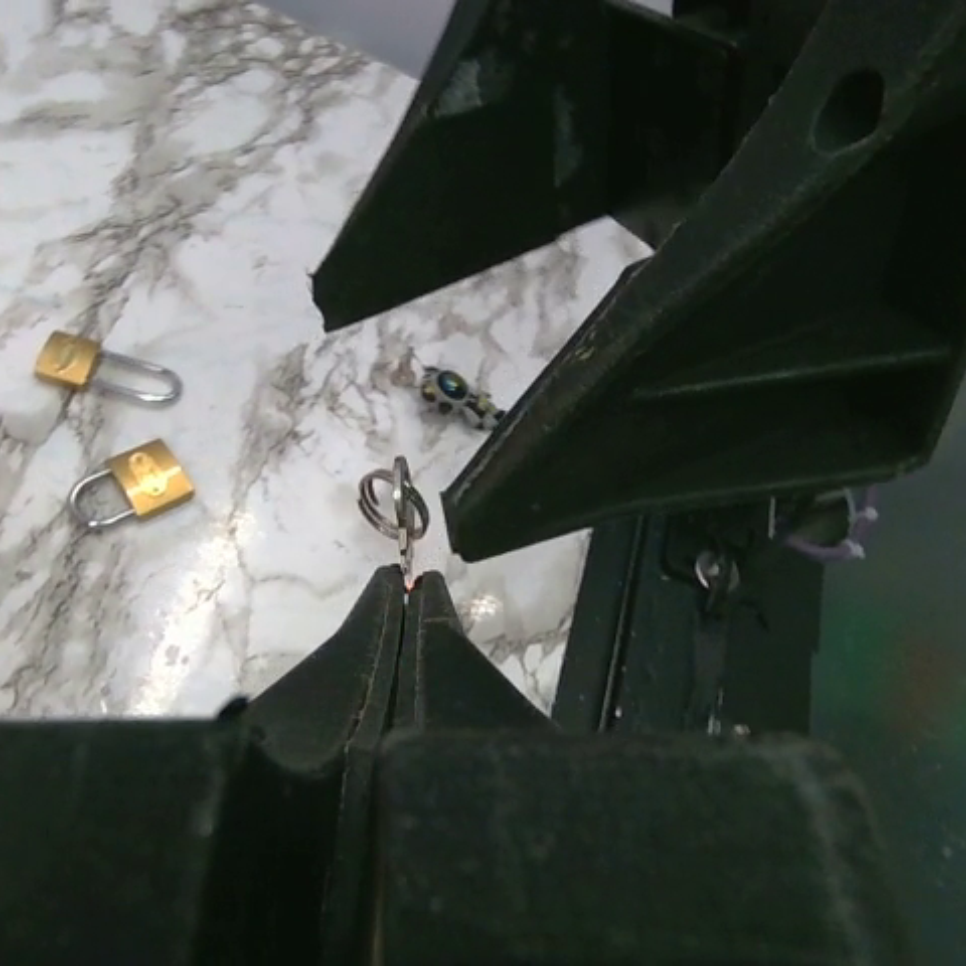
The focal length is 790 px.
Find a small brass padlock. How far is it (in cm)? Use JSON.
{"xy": [153, 484], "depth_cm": 40.4}
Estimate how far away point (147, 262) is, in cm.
48.0
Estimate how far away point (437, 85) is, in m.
0.160
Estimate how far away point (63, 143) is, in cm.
50.3
